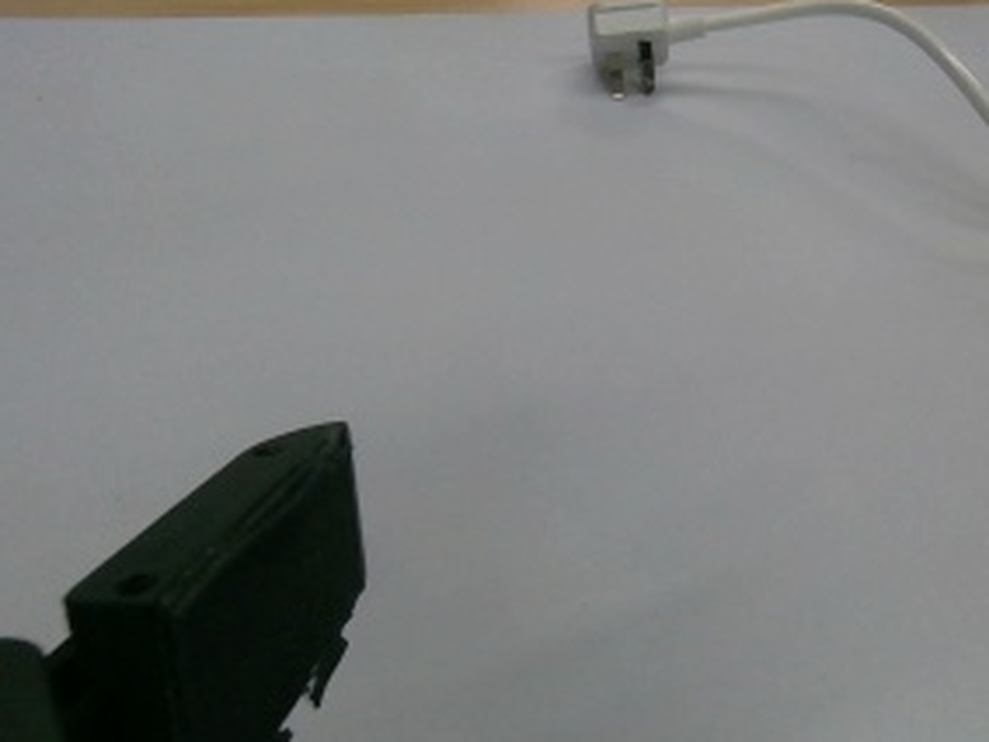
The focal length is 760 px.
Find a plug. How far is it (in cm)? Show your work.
Pixel: (621, 22)
Opposite edges: (590, 47), (666, 47)
Apparent size = 666 − 590 = 76 px
Real size ≈ 3.5 cm
Distance from the camera = focal length × real size ÷ apparent size = 760 × 3.5 ÷ 76 = 35.0 cm
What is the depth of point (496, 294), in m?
0.234
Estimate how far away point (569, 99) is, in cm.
33.5
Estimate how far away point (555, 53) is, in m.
0.366
